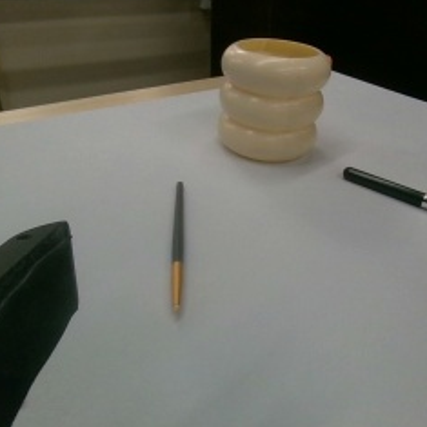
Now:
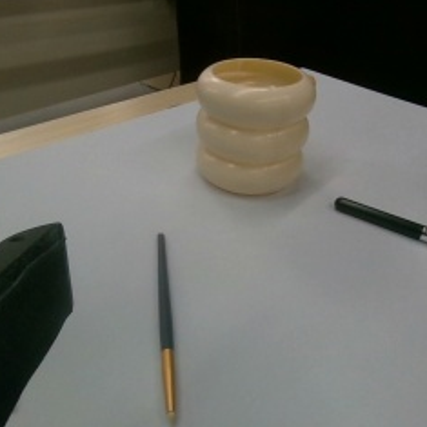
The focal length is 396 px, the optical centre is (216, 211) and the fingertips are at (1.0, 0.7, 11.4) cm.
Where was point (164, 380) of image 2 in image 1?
[172, 282]
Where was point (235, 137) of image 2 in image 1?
[255, 104]
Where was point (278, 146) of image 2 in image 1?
[294, 115]
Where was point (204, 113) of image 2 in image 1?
[228, 84]
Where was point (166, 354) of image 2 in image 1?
[176, 266]
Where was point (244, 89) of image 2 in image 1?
[265, 59]
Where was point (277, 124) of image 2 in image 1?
[293, 93]
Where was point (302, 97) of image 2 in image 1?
[317, 69]
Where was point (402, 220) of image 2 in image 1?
[405, 188]
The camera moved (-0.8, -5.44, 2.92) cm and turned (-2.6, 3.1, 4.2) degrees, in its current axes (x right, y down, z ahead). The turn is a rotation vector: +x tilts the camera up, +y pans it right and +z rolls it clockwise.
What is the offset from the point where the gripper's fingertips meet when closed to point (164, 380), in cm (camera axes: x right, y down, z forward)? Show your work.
Match in image 1: (172, 282)
Lens distortion: small
Corrected for the turn = (172, 282) rotated by (2.6, -3.1, -4.2) degrees = (155, 268)
Shift in y = 268 - 380 = -112 px
Pixels from centre = 268 - 211 = 57 px
Depth = (focal length · move down - pixels from centre · move ahead) / shift = (396 · (-5.44) - 57 · 2.92) / (-112) = (-2154.24 - 166.44) / (-112) = -2320.68 / (-112) = 20.7 cm
Right of the camera = (x - centre x) · depth / focal length = (164 - 216) · 20.7 / 396 = -2.7 cm
Down from the camera = (y - centre y) · depth / focal length = (380 - 211) · 20.7 / 396 = 8.8 cm
Offset = (right, down, depth) - fingertips = (-2.7, 8.8, 20.7) - (1.0, 0.7, 11.4) = (-3.7, 8.1, 9.3) cm
Between the fingers? no
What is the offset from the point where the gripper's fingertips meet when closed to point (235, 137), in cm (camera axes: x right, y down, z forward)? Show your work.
Match in image 1: (255, 104)
Lens distortion: small
Corrected for the turn = (255, 104) rotated by (2.6, -3.1, -4.2) degrees = (225, 83)
Shift in y = 83 - 137 = -54 px
Pixels from centre = 83 - 211 = -128 px
Depth = (focal length · move down - pixels from centre · move ahead) / shift = (396 · (-5.44) - (-128) · 2.92) / (-54) = (-2154.24 - (-373.76)) / (-54) = -1780.48 / (-54) = 33.0 cm
Right of the camera = (x - centre x) · depth / focal length = (235 - 216) · 33.0 / 396 = 1.6 cm
Down from the camera = (y - centre y) · depth / focal length = (137 - 211) · 33.0 / 396 = -6.2 cm
Offset = (right, down, depth) - fingertips = (1.6, -6.2, 33.0) - (1.0, 0.7, 11.4) = (0.6, -6.9, 21.6) cm
Between the fingers? no
